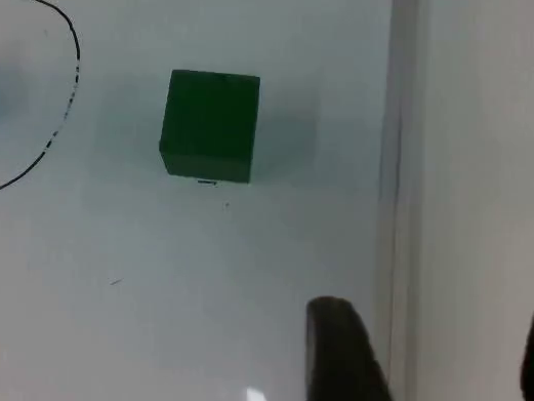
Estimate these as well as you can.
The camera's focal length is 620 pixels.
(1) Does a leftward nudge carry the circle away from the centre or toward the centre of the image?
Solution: Away from the centre.
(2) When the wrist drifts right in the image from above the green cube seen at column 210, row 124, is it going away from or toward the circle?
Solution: Away from.
